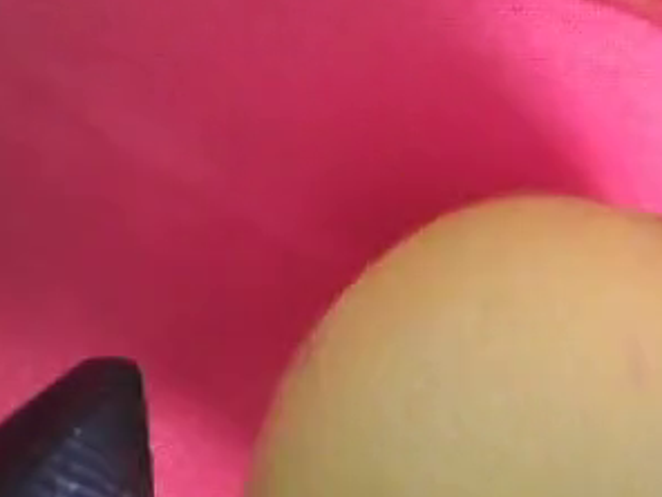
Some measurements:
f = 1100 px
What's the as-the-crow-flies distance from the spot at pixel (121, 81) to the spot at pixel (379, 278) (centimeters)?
~4.3 centimeters
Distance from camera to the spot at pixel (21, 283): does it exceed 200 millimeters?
no
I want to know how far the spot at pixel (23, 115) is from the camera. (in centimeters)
~13.8 centimeters
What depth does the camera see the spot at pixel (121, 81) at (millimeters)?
~134 millimeters
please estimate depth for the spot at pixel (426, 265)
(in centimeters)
~11.0 centimeters
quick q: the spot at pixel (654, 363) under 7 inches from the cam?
yes
